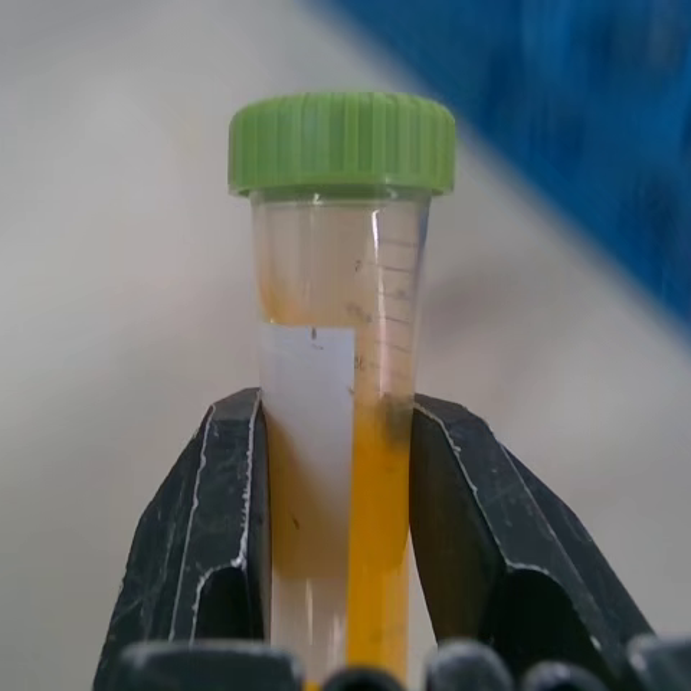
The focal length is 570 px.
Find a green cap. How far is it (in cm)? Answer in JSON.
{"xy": [304, 140], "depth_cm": 7.4}
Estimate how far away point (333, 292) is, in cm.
7.8
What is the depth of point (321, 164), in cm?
7.4
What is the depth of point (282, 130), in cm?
7.4
